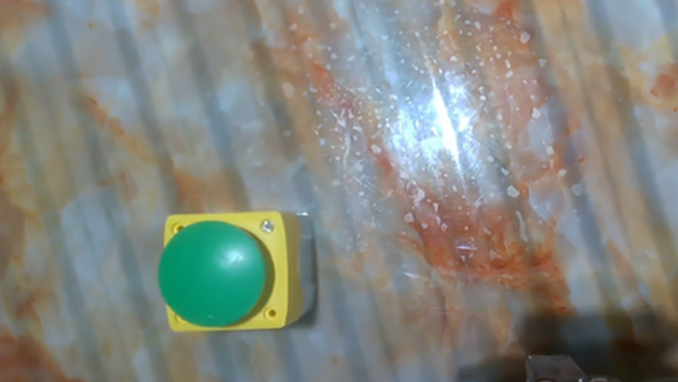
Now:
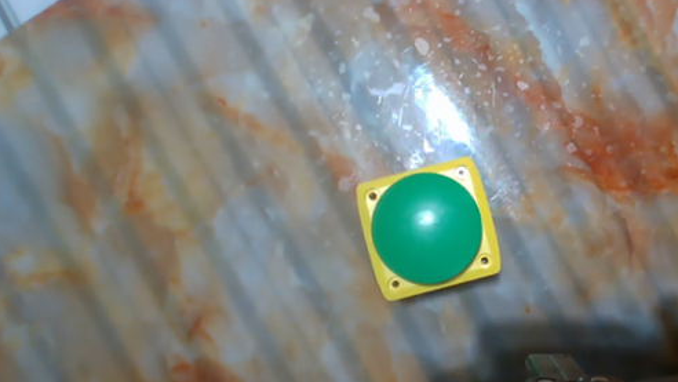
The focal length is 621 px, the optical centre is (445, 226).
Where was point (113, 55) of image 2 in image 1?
[5, 38]
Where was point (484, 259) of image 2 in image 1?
[272, 312]
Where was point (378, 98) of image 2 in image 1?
[236, 130]
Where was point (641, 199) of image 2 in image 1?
[463, 280]
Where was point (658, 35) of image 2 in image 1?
[511, 130]
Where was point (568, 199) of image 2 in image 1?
[395, 265]
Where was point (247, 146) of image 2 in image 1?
[106, 148]
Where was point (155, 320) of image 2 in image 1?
out of view
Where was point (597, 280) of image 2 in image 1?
[406, 348]
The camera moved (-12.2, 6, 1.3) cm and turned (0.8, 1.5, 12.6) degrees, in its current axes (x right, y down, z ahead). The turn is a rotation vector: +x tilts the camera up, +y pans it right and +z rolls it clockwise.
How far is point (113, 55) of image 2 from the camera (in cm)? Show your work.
Match in image 1: (5, 38)
Lens distortion: small
With the camera's turn undone = (5, 38) rotated by (-0.8, -1.5, -12.6) degrees = (-49, 148)
Shift in x = -49 - 113 = -162 px
Pixels from centre = -49 - 445 = -494 px
Depth = (focal length * move right - pixels from centre * move ahead) / shift = (621 * (-12.2) - (-494) * 1.3) / (-162) = (-7576.2 - (-642.2)) / (-162) = -6934 / (-162) = 42.8 cm
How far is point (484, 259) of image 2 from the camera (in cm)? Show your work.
Match in image 1: (272, 312)
Lens distortion: small
With the camera's turn undone = (272, 312) rotated by (-0.8, -1.5, -12.6) degrees = (278, 359)
Shift in x = 278 - 484 = -206 px
Pixels from centre = 278 - 445 = -167 px
Depth = (focal length * move right - pixels from centre * move ahead) / shift = (621 * (-12.2) - (-167) * 1.3) / (-206) = (-7576.2 - (-217.1)) / (-206) = -7359.1 / (-206) = 35.7 cm
